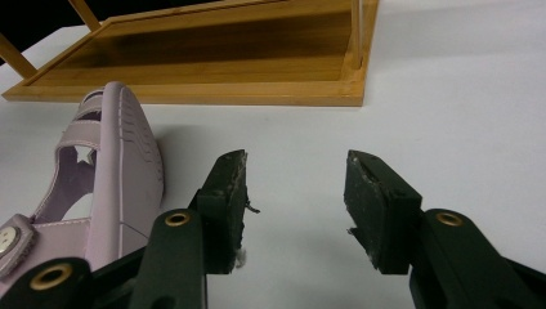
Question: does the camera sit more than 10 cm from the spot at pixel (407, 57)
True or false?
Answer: True

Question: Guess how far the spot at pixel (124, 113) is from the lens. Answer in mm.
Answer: 161 mm.

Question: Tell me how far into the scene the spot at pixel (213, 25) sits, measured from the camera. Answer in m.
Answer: It's 0.369 m away.

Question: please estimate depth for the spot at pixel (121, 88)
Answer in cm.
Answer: Its depth is about 17.6 cm.

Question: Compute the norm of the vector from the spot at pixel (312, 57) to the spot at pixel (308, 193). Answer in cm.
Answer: Estimated: 14.6 cm.

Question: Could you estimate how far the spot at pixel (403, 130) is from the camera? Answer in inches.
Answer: Somewhere near 7.2 in.

